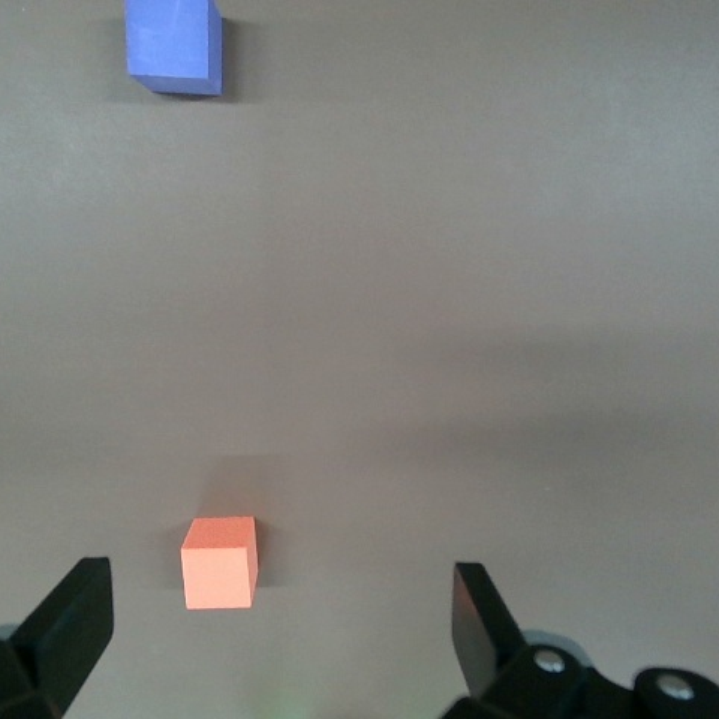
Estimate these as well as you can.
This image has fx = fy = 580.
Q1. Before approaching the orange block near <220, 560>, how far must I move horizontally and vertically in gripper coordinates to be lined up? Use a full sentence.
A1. Aligning the claw with the orange block near <220, 560> in gripper coordinates takes 8.0 cm left and 16.0 cm down.

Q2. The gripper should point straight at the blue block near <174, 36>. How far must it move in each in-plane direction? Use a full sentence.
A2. The end effector points straight at the blue block near <174, 36> after shifting 9.5 cm left and 26.3 cm up.

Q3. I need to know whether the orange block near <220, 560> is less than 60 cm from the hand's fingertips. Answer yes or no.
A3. Yes.

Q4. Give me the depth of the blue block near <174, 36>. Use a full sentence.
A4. The depth of the blue block near <174, 36> is 41.3 cm.

